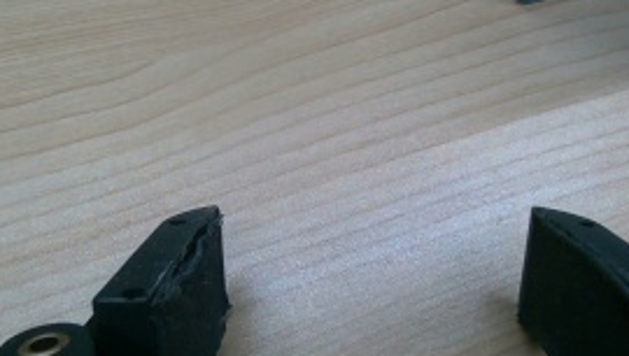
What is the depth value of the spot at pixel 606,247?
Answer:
7.3 centimetres.
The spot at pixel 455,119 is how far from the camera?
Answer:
13.2 centimetres.
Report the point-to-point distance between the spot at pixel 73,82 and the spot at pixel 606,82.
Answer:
14.7 centimetres.
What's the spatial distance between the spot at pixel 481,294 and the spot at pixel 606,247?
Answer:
3.7 centimetres.
